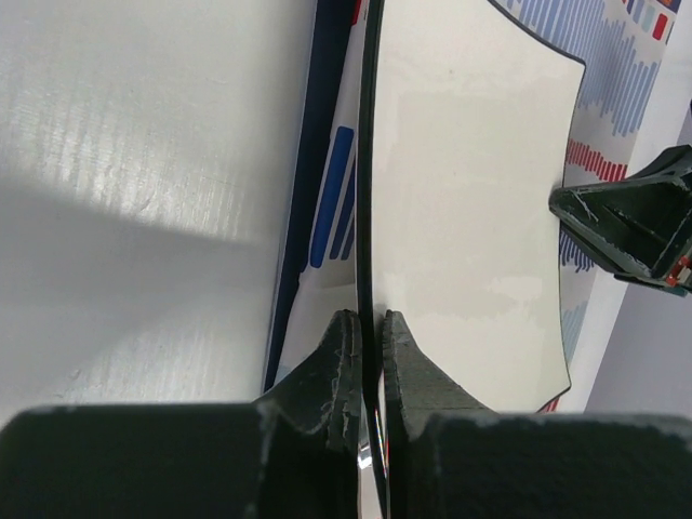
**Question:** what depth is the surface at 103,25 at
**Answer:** About 11.0 centimeters from the camera.

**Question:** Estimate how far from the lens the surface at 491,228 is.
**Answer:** The depth is 24.6 centimeters.

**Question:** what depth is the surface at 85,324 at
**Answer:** That's 12.3 centimeters.

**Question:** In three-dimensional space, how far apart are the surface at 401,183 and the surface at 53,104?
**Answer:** Best guess: 11.5 centimeters.

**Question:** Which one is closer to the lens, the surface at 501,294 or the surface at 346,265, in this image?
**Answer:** That's the surface at 346,265.

